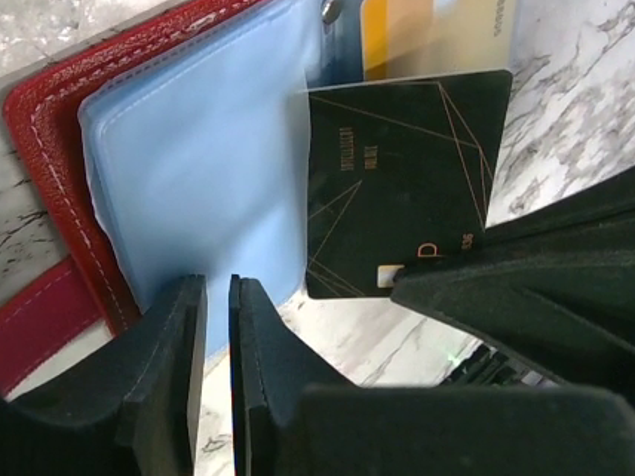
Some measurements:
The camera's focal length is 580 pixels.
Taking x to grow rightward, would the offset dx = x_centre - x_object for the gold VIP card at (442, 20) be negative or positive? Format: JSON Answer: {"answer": "negative"}
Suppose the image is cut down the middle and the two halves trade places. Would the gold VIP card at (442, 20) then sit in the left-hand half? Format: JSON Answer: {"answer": "yes"}
